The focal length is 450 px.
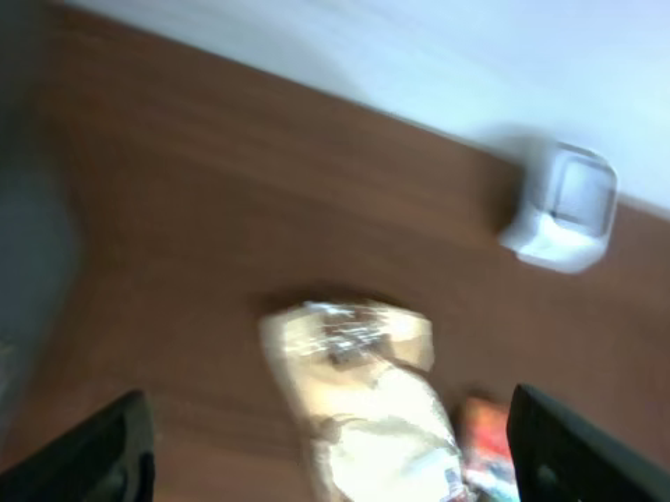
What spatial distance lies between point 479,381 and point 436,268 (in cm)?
13.4

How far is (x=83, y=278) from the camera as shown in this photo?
43.7 cm

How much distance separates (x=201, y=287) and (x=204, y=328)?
0.137 feet

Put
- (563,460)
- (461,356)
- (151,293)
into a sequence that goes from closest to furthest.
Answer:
1. (563,460)
2. (151,293)
3. (461,356)

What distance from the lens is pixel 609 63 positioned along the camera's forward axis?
45.4cm

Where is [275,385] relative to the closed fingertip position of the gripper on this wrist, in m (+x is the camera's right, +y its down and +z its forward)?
(-0.057, 0.098, 0.349)

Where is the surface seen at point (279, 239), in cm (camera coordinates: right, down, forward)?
(-6.1, -1.3, 50.0)

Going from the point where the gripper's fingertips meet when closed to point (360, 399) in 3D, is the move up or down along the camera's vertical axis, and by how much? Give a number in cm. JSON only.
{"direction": "down", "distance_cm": 11.1}

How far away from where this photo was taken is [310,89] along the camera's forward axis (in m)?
0.581

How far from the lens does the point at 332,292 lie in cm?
49.3

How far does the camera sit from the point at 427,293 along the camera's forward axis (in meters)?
0.519

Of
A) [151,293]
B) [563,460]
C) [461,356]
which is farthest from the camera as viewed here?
[461,356]

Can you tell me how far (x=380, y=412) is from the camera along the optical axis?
0.441 metres

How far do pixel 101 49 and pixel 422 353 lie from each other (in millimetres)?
507

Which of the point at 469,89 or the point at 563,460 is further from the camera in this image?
the point at 469,89

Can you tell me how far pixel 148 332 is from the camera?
43.4cm

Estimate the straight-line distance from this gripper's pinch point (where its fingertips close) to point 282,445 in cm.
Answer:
36.7

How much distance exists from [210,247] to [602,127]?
0.471 meters

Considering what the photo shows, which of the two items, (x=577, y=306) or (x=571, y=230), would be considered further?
(x=577, y=306)

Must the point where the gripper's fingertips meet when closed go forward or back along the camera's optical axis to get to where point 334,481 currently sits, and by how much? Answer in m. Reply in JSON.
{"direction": "forward", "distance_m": 0.313}

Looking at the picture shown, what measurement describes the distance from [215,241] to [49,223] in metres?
0.162

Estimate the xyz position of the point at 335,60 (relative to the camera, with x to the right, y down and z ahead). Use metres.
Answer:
(0.001, -0.225, 0.535)

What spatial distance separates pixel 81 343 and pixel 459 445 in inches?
14.91

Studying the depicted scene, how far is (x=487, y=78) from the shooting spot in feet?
1.665

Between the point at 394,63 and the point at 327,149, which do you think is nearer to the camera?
the point at 394,63

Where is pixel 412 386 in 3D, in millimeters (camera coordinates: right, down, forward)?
(77, 136, 452)

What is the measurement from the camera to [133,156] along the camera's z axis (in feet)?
1.619
